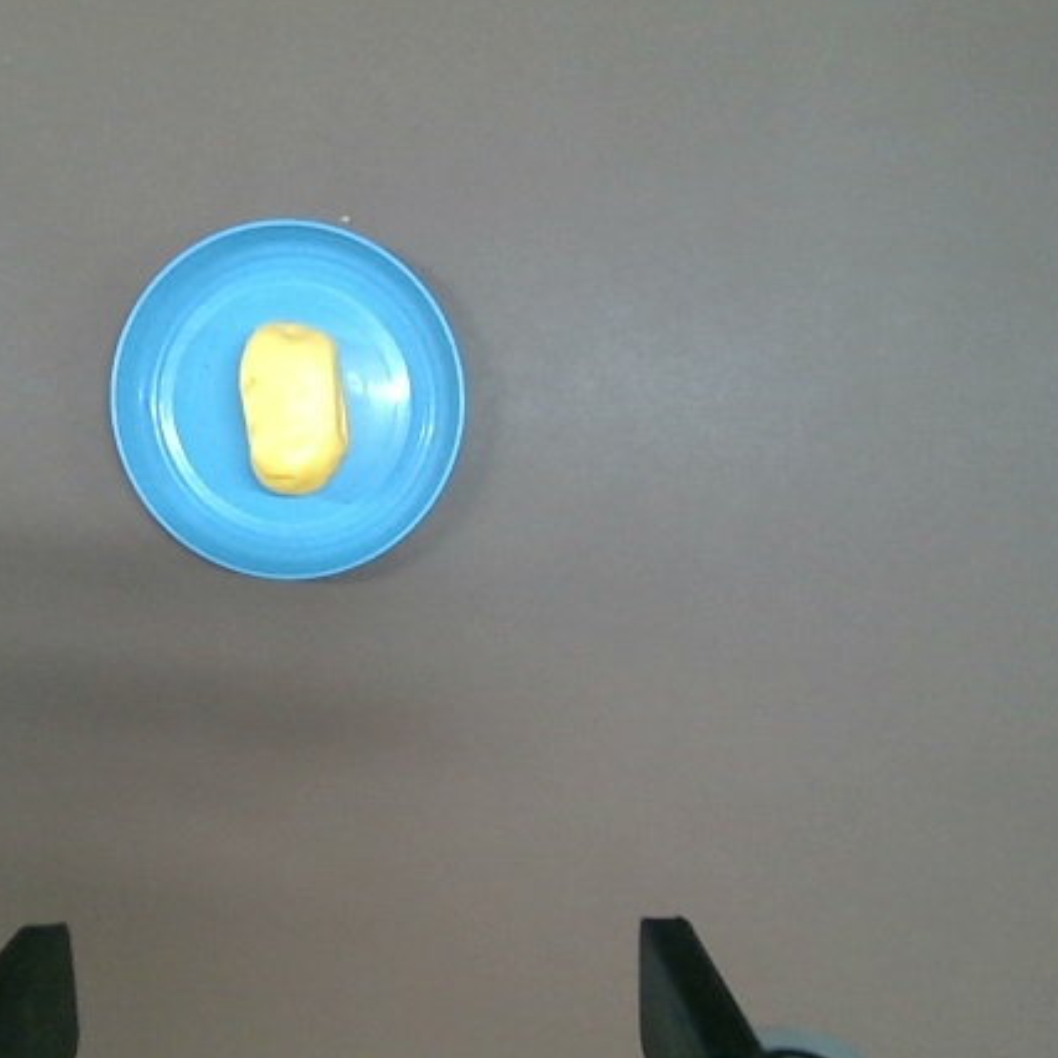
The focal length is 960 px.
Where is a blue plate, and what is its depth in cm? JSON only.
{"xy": [279, 271], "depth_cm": 53.8}
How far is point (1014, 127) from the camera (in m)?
0.526
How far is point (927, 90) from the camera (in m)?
0.525
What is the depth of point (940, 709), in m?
0.571
